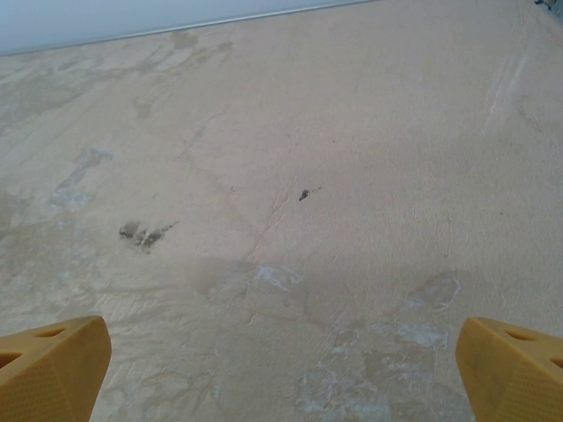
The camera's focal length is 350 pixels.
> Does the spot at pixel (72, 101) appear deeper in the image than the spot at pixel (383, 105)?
yep
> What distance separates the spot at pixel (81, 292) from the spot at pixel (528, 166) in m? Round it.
0.26
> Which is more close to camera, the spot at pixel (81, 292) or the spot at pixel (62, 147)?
spot at pixel (81, 292)
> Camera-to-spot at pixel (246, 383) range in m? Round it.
0.15
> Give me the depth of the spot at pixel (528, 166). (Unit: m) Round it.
0.20
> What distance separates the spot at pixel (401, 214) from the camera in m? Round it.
0.19
